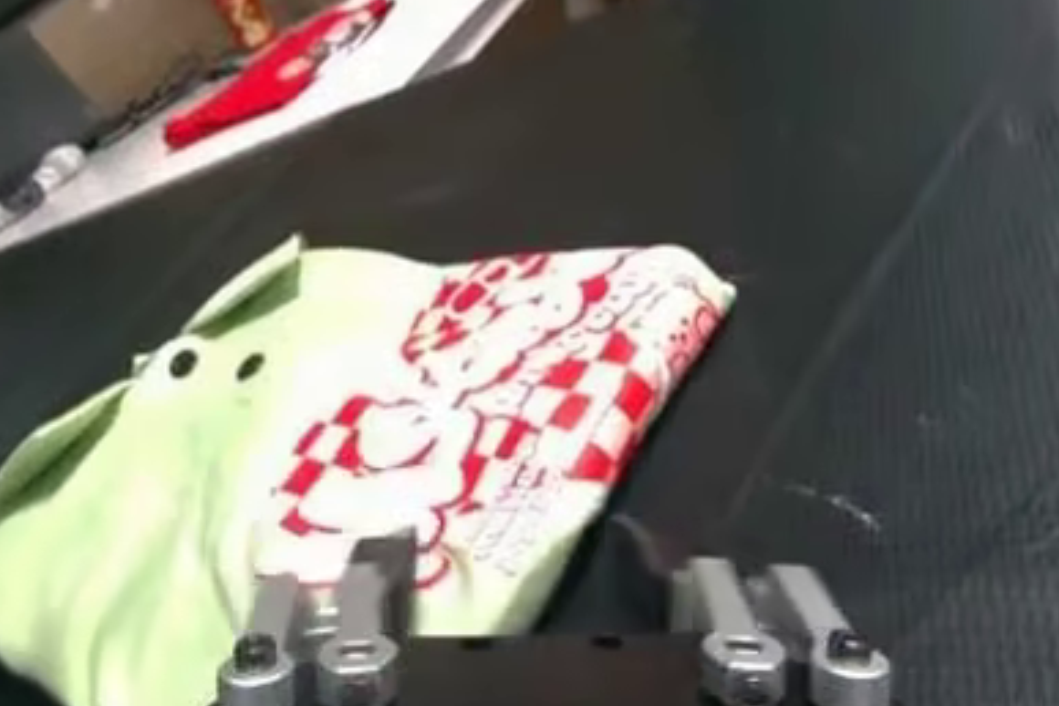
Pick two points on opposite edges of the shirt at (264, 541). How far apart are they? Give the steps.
Real size ≈ 23.8 cm
Endpoints: (57, 702), (647, 247)
Size in the image = sqrt((647 - 57)^2 + (702 - 247)^2) = 745 px
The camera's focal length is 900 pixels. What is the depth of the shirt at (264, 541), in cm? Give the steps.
Distance from the camera = focal length * real size / size in the image = 900 * 23.8 / 745 = 28.8 cm
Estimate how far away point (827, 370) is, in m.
0.252
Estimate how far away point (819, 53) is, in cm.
40.3
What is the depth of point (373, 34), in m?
1.023
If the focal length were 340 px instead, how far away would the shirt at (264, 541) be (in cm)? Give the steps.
Distance from the camera = focal length * real size / size in the image = 340 * 23.8 / 745 = 10.9 cm
